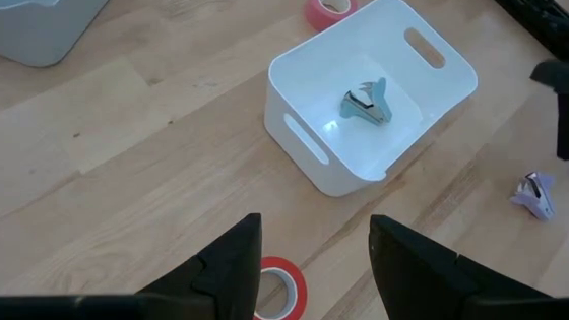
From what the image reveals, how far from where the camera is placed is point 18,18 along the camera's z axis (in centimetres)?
26.1

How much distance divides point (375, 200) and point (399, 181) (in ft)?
0.133

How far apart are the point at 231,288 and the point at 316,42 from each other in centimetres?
28.8

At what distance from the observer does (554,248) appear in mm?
380

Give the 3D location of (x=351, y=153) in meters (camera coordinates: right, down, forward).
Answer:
(0.073, -0.007, 0.361)

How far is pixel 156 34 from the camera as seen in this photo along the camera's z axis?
36.5 centimetres

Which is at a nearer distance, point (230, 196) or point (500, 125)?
point (230, 196)

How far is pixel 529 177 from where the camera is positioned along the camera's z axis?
1.274 ft

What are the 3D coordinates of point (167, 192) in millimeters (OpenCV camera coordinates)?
(-108, 30, 302)

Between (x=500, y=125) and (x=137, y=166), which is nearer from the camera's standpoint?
(x=137, y=166)

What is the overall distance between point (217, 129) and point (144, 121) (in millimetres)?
71

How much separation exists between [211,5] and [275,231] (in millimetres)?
280

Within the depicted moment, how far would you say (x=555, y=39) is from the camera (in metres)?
0.509

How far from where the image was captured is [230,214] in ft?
1.009

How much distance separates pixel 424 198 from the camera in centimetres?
36.4

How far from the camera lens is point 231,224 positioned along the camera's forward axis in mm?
305

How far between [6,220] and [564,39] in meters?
0.736

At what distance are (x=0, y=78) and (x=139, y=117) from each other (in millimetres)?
130

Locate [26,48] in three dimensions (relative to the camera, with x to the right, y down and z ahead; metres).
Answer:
(-0.230, -0.100, 0.292)

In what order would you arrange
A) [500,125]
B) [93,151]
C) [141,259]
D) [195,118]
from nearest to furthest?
[141,259], [93,151], [195,118], [500,125]

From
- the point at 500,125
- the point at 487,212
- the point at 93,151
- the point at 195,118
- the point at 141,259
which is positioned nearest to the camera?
the point at 141,259

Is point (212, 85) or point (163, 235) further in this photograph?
point (212, 85)

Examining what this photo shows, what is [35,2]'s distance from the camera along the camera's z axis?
26.3cm
